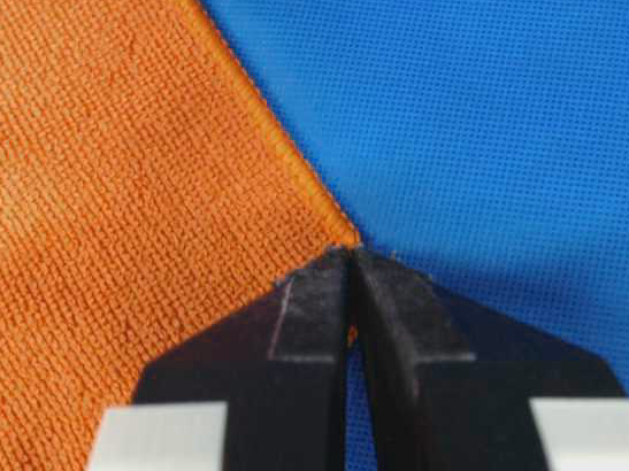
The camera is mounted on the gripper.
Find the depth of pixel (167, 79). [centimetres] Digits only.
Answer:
16.7
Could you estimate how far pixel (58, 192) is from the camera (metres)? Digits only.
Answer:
0.146
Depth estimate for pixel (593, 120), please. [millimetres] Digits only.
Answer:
148
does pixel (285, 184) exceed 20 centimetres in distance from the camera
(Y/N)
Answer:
N.
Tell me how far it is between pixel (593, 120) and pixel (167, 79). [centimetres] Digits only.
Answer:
9.1
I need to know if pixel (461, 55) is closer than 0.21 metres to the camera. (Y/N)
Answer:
Y.
